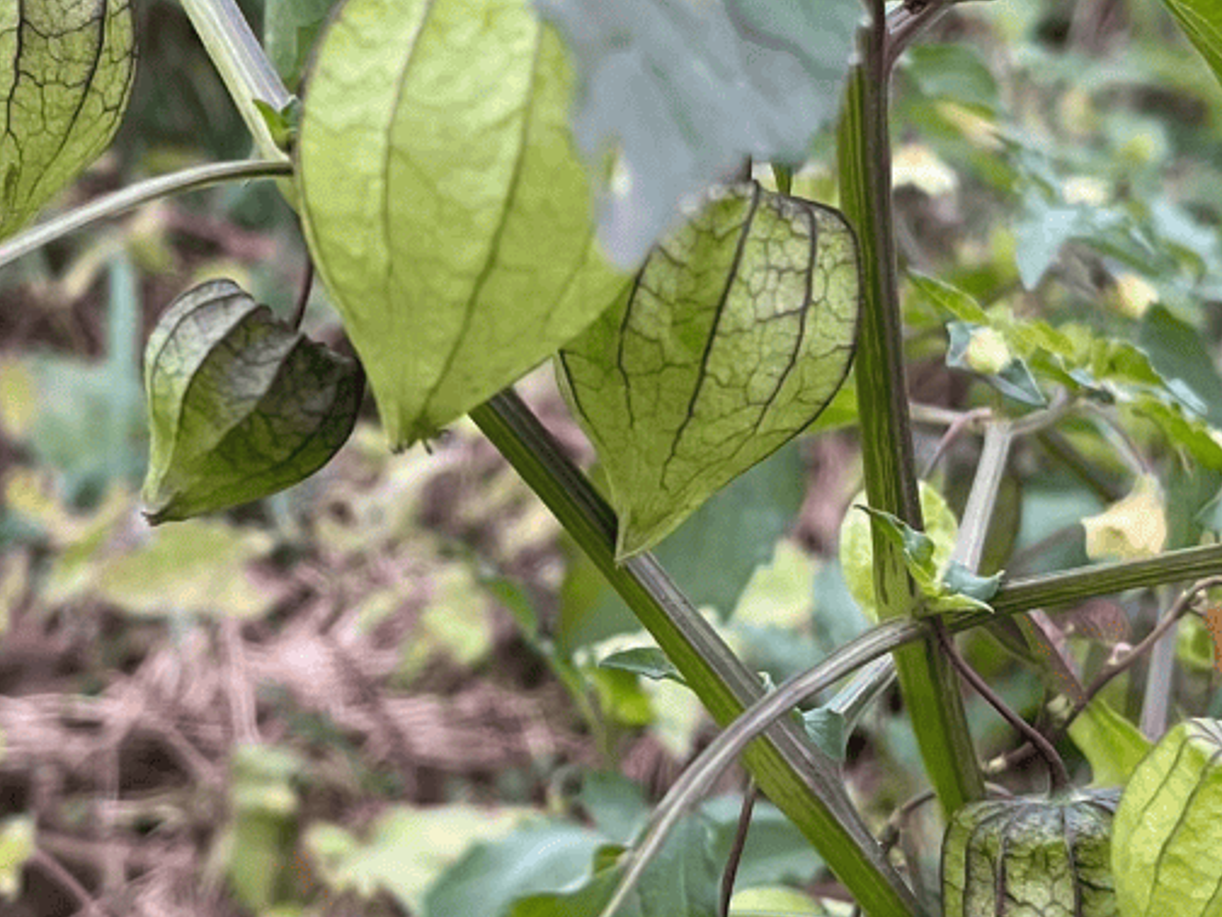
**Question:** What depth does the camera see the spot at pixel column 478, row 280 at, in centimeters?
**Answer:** 17.3 cm

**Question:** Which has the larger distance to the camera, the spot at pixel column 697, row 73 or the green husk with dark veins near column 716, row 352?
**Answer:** the green husk with dark veins near column 716, row 352

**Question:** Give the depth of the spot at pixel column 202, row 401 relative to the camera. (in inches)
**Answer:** 8.2 in

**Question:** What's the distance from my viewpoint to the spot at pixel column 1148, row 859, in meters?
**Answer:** 0.203 m

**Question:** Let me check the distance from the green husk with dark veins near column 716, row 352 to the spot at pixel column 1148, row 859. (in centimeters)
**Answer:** 5.7 cm

